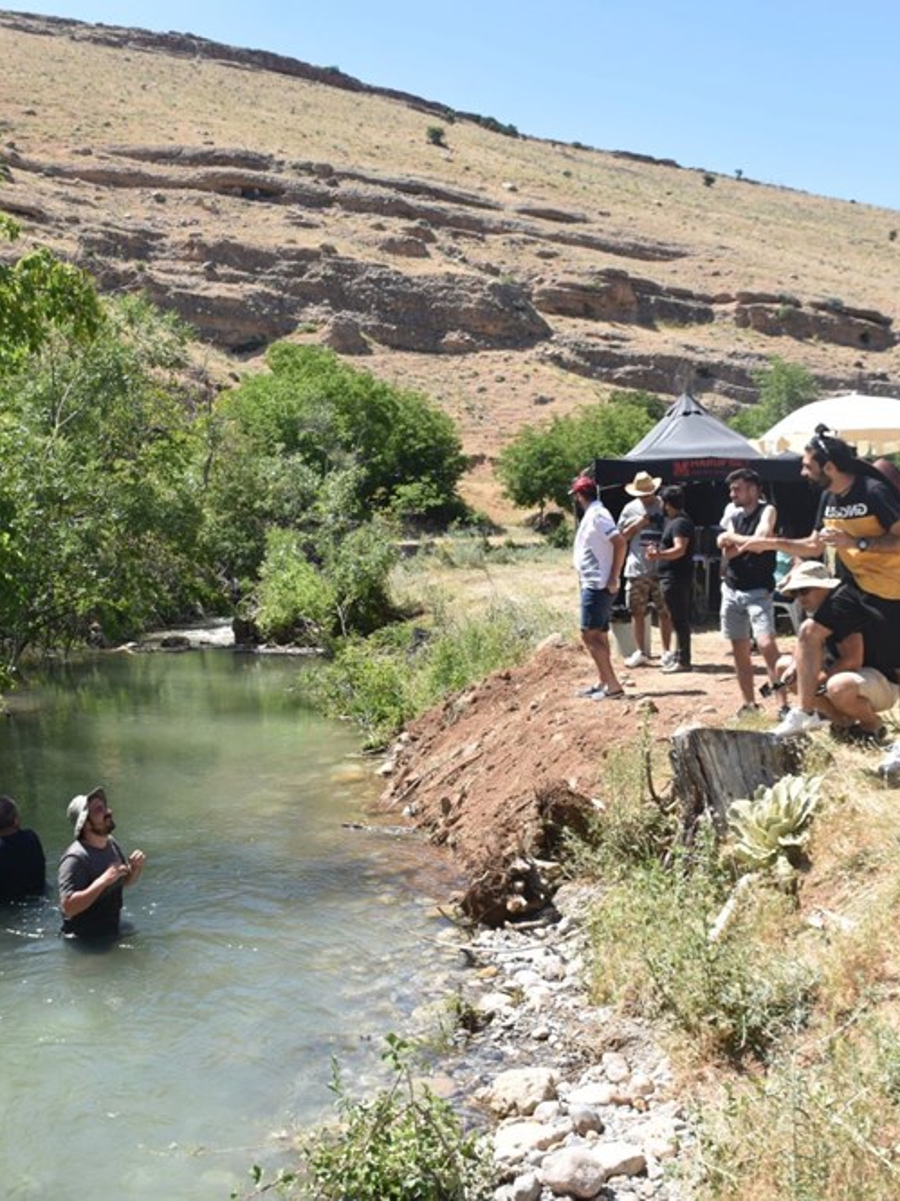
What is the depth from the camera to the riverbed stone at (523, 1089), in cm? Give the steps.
Opposite edges: (476, 1096), (558, 1086)
True size across the view ≈ 41.5 cm
Apparent size = √((558 - 476)² + (1096 - 1086)²) = 83 px
Focal length ≈ 1300 px
Depth = focal length × true size / apparent size = 1300 × 41.5 / 83 = 650.0 cm
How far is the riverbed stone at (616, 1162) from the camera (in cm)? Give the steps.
Opposite edges: (596, 1159), (646, 1157)
True size across the view ≈ 21.8 cm
Apparent size = √((646 - 596)² + (1159 - 1157)²) = 50 px
Depth = focal length × true size / apparent size = 1300 × 21.8 / 50 = 566.8 cm
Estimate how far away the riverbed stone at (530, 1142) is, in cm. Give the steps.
Opposite edges: (492, 1156), (571, 1127)
True size across the view ≈ 38.6 cm
Apparent size = √((571 - 492)² + (1156 - 1127)²) = 84 px
Depth = focal length × true size / apparent size = 1300 × 38.6 / 84 = 597.4 cm
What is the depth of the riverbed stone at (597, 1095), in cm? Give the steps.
Opposite edges: (564, 1099), (622, 1094)
True size across the view ≈ 28.0 cm
Apparent size = √((622 - 564)² + (1099 - 1094)²) = 58 px
Depth = focal length × true size / apparent size = 1300 × 28.0 / 58 = 627.6 cm
